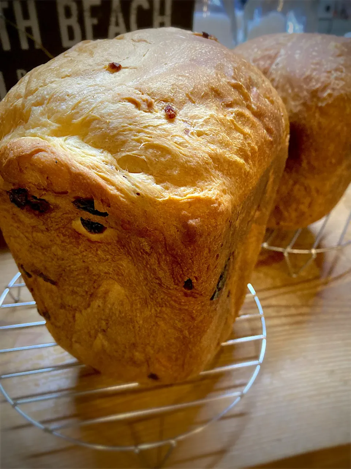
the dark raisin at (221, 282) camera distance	8.6 in
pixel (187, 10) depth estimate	11.6 in
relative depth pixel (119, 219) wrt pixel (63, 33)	-3.3 in
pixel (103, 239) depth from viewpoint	7.9 in
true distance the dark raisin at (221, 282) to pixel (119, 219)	2.3 in
